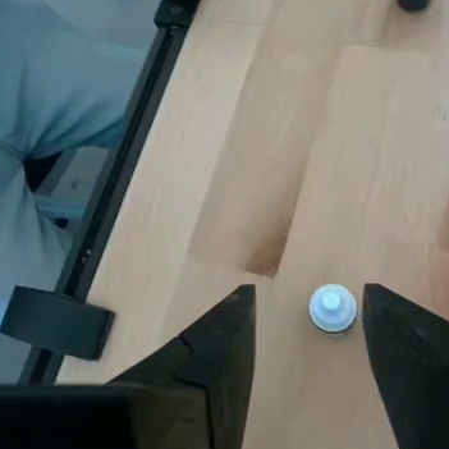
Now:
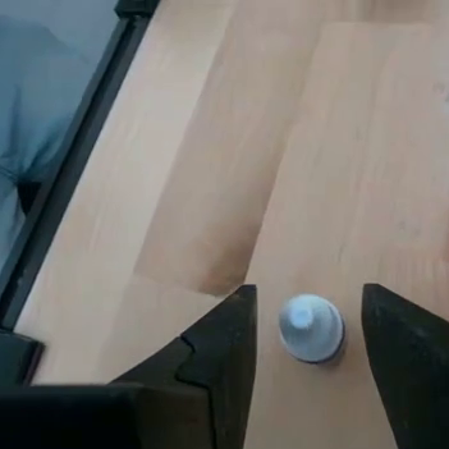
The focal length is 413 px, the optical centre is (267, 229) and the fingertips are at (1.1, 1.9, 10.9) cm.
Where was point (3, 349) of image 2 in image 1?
[78, 317]
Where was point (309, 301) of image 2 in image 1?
[330, 284]
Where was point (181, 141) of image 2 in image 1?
[221, 143]
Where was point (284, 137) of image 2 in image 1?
[310, 145]
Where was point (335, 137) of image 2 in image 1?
[353, 146]
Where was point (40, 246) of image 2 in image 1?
[103, 228]
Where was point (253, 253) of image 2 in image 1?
[287, 242]
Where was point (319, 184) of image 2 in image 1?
[339, 186]
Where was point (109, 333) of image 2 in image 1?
[169, 304]
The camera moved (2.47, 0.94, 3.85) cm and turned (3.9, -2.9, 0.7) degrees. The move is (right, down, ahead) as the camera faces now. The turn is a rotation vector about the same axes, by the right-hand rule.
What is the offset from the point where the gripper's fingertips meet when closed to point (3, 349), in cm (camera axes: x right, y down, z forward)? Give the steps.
Match in image 1: (78, 317)
Lens distortion: small
Corrected for the turn = (78, 317) rotated by (-3.9, 2.9, -0.7) degrees = (101, 347)
Parallax in x = 101 - 3 = 98 px
Pixels from centre = 101 - 267 = -166 px
Depth = (focal length × move right - pixels from centre × move ahead) / parallax = (413 × 2.47 - (-166) × 3.85) / 98 = (1020.11 - (-639.1)) / 98 = 1659.21 / 98 = 16.9 cm
Right of the camera = (x - centre x) × depth / focal length = (3 - 267) × 16.9 / 413 = -10.8 cm
Down from the camera = (y - centre y) × depth / focal length = (349 - 229) × 16.9 / 413 = 4.9 cm
Offset = (right, down, depth) - fingertips = (-10.8, 4.9, 16.9) - (1.1, 1.9, 10.9) = (-11.9, 3.0, 6.0) cm
If I closed now, would that point be between the fingertips? no
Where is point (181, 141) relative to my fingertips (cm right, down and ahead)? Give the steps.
Match in image 1: (221, 143)
Lens distortion: small
Corrected for the turn = (221, 143) rotated by (-3.9, 2.9, -0.7) degrees = (242, 173)
Parallax in x = 242 - 181 = 61 px
Pixels from centre = 242 - 267 = -25 px
Depth = (focal length × move right - pixels from centre × move ahead) / parallax = (413 × 2.47 - (-25) × 3.85) / 61 = (1020.11 - (-96.25)) / 61 = 1116.36 / 61 = 18.3 cm
Right of the camera = (x - centre x) × depth / focal length = (181 - 267) × 18.3 / 413 = -3.8 cm
Down from the camera = (y - centre y) × depth / focal length = (141 - 229) × 18.3 / 413 = -3.9 cm
Offset = (right, down, depth) - fingertips = (-3.8, -3.9, 18.3) - (1.1, 1.9, 10.9) = (-4.9, -5.8, 7.4) cm
If I closed now, would that point be between the fingertips? no
